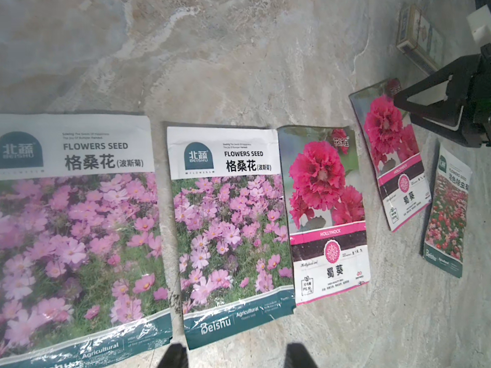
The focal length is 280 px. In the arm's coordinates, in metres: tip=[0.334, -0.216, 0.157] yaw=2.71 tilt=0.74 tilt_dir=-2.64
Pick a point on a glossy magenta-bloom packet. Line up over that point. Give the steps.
Glossy magenta-bloom packet: at (325, 216)
Spot straight below the gripper: (148, 278)
Gap right in the picture ~ 0.187 m
Gap up in the picture ~ 0.045 m
Picture right, in the arm's axes = (cos(yaw), sin(yaw)) = (cos(2.71), sin(2.71)) = (-0.908, 0.418)
Picture up, in the arm's axes = (-sin(yaw), cos(yaw)) = (-0.418, -0.908)
Move = gap right * picture right + gap up * picture up = 0.187 * (-0.908, 0.418) + 0.045 * (-0.418, -0.908) = (-0.189, 0.037) m
Goal = tip + move = (0.334, -0.216) + (-0.189, 0.037) = (0.145, -0.179) m
Length of the move = sqrt((-0.189)**2 + 0.037**2) = 0.193 m
Already lined up (within 0.02 m)? 0.193 >= 0.02, so no
